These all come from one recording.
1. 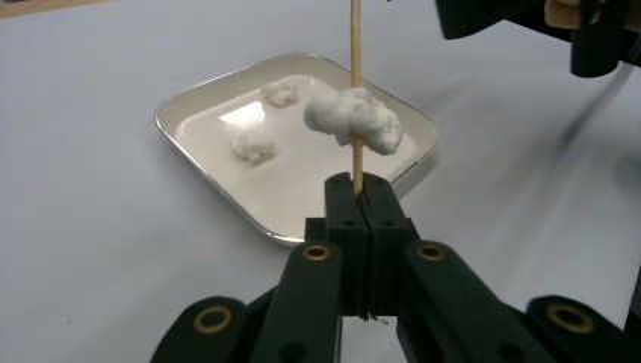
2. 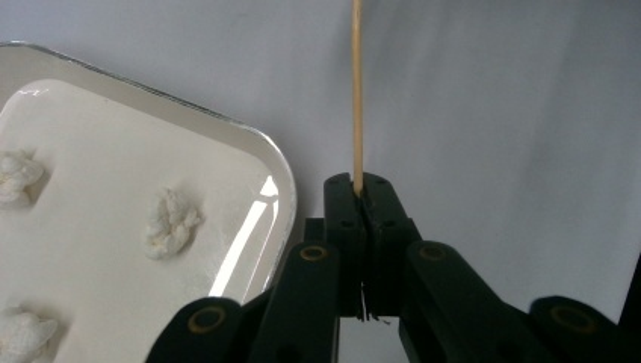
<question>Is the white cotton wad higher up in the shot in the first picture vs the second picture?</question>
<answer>yes</answer>
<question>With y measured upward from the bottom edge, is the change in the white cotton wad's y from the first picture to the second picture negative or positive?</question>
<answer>negative</answer>
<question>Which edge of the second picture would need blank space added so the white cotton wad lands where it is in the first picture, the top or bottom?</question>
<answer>bottom</answer>
